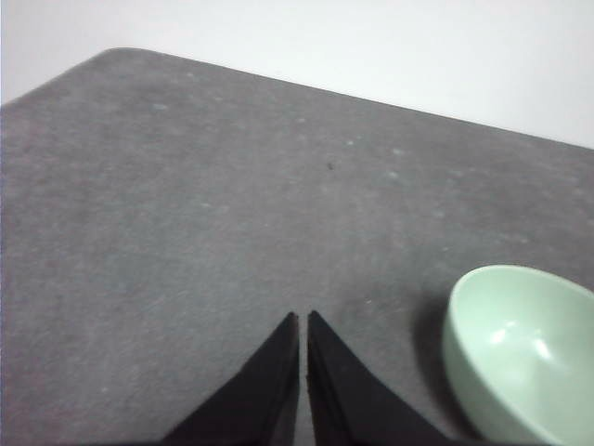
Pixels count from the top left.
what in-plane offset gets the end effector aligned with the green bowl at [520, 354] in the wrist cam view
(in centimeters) 14.8 centimeters right and 11.5 centimeters down to line up with the green bowl at [520, 354].
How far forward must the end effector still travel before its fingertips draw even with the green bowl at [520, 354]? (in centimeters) 13.7 centimeters ahead.
